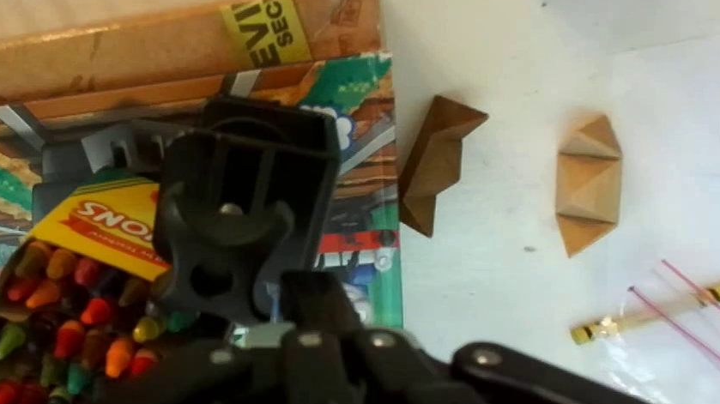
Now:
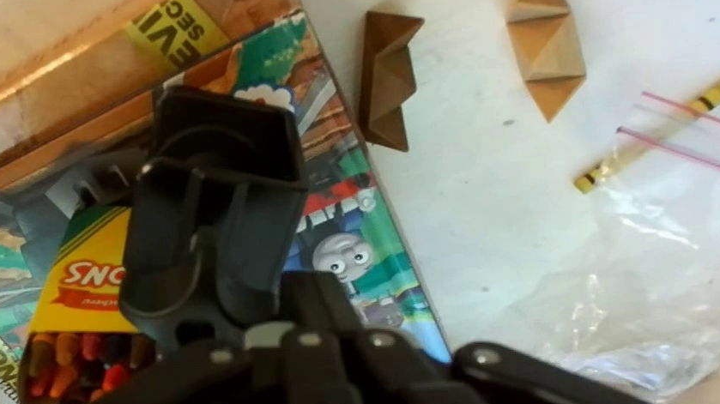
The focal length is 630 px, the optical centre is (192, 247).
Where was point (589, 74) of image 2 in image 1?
[620, 225]
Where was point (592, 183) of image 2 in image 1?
[589, 336]
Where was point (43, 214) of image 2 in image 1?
[70, 160]
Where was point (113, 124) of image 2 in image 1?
[174, 96]
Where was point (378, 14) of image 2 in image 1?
[446, 99]
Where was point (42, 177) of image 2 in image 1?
[85, 122]
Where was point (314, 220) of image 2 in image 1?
[327, 260]
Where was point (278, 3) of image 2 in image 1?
[369, 40]
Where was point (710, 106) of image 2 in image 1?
[719, 300]
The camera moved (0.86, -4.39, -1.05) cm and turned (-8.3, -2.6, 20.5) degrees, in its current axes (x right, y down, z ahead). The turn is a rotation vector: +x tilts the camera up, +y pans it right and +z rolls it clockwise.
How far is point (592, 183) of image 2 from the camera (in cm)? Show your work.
Same point in image 1: (589, 336)
Lens distortion: small
With the camera's turn undone = (589, 336) rotated by (8.3, 2.6, -20.5) degrees = (622, 93)
Disparity in y = 93 - 183 = -90 px
Pixels from centre = 93 - 247 = -154 px
Depth = (focal length * move down - pixels from centre * move ahead) / disparity = (630 * (-4.39) - (-154) * (-1.05)) / (-90) = (-2765.7 - 161.7) / (-90) = -2927.4 / (-90) = 32.5 cm
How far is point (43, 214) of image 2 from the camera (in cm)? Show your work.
Same point in image 1: (70, 160)
Lens distortion: small
With the camera's turn undone = (70, 160) rotated by (8.3, 2.6, -20.5) degrees = (57, 112)
Disparity in y = 112 - 214 = -102 px
Pixels from centre = 112 - 247 = -135 px
Depth = (focal length * move down - pixels from centre * move ahead) / disparity = (630 * (-4.39) - (-135) * (-1.05)) / (-102) = (-2765.7 - 141.75) / (-102) = -2907.45 / (-102) = 28.5 cm
